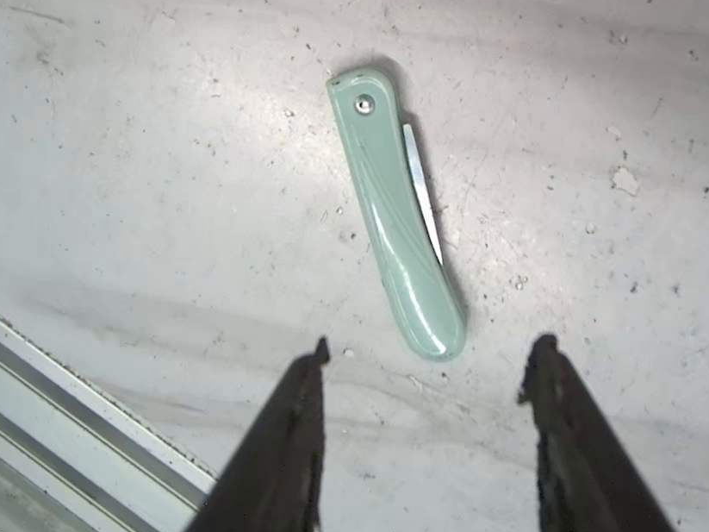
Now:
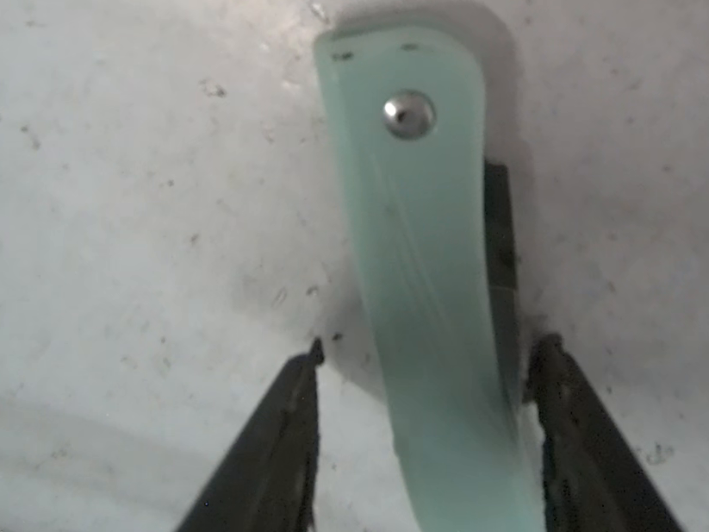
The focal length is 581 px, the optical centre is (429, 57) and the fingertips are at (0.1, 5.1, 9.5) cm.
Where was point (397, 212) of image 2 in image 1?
[365, 149]
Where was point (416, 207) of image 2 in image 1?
[374, 147]
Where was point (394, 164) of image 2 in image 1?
[361, 127]
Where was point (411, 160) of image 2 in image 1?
[368, 125]
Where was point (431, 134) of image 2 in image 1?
[374, 112]
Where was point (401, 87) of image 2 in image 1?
[360, 93]
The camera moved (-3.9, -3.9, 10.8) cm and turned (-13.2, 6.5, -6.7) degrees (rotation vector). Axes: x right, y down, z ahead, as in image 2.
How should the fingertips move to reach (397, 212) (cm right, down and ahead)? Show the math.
Same point in image 1: (365, 149)
Lens distortion: small
With the camera's turn undone = (365, 149) rotated by (13.2, -6.5, 6.7) degrees = (295, 3)
Parallax in y = 3 - 212 = -209 px
Pixels from centre = 3 - 57 = -54 px
Depth = (focal length × move down - pixels from centre × move ahead) / parallax = (581 × (-3.9) - (-54) × 10.8) / (-209) = (-2265.9 - (-583.2)) / (-209) = -1682.7 / (-209) = 8.1 cm
Right of the camera ≈ -0.5 cm
Down from the camera ≈ 2.0 cm
Offset = (right, down, depth) - fingertips = (-0.5, 2.0, 8.1) - (0.1, 5.1, 9.5) = (-0.6, -3.1, -1.4) cm
Between the fingers? no
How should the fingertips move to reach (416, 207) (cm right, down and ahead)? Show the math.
Same point in image 1: (374, 147)
Lens distortion: small
With the camera's turn undone = (374, 147) rotated by (13.2, -6.5, 6.7) degrees = (305, 2)
Parallax in y = 2 - 207 = -205 px
Pixels from centre = 2 - 57 = -55 px
Depth = (focal length × move down - pixels from centre × move ahead) / parallax = (581 × (-3.9) - (-55) × 10.8) / (-205) = (-2265.9 - (-594)) / (-205) = -1671.9 / (-205) = 8.2 cm
Right of the camera = (x - centre x) × depth / focal length = (416 - 429) × 8.2 / 581 = -0.2 cm
Down from the camera = (y - centre y) × depth / focal length = (207 - 57) × 8.2 / 581 = 2.1 cm
Offset = (right, down, depth) - fingertips = (-0.2, 2.1, 8.2) - (0.1, 5.1, 9.5) = (-0.3, -3.0, -1.3) cm
Between the fingers? no
